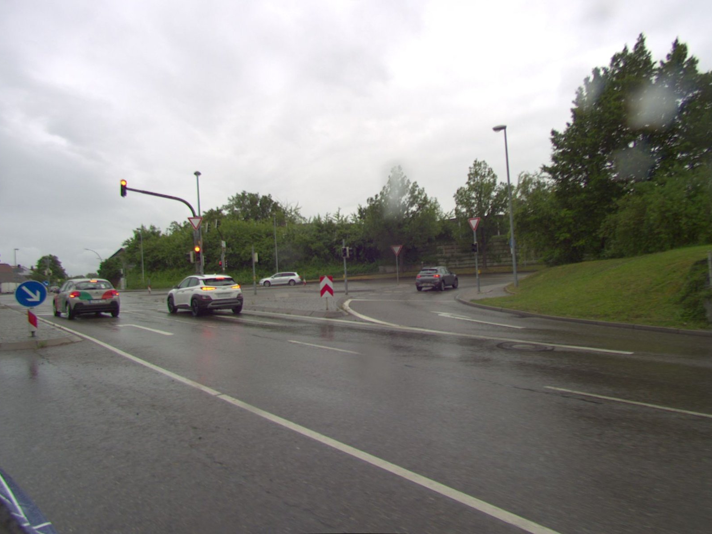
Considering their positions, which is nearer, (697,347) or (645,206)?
(697,347)

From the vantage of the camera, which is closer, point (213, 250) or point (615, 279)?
point (615, 279)

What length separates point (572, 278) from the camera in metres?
17.8

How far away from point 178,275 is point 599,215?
52.1m

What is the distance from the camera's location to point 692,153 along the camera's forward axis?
1831 cm

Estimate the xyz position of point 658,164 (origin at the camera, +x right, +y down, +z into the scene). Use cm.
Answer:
(1276, -421, 1865)

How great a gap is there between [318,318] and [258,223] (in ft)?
190

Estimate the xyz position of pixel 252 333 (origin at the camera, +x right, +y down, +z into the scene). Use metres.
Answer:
(-2.76, 1.72, 11.83)

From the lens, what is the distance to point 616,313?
12366 millimetres

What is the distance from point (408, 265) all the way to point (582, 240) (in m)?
34.1

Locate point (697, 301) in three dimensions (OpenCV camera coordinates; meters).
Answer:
(8.34, 0.82, 10.82)

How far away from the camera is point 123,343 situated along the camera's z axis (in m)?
10.2

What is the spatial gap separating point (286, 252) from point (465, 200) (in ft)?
76.0

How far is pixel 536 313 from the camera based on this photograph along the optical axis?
574 inches

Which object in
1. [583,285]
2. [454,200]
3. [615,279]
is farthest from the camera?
[454,200]

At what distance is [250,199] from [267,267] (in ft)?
57.2

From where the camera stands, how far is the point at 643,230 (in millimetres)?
17614

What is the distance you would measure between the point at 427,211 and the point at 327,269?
15587 millimetres

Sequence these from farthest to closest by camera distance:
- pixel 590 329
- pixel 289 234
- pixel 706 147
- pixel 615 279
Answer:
pixel 289 234 → pixel 706 147 → pixel 615 279 → pixel 590 329

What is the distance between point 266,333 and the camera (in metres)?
11.6

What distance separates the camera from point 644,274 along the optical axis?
13688 mm

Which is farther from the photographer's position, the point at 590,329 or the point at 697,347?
the point at 590,329

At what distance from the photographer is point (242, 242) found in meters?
58.8
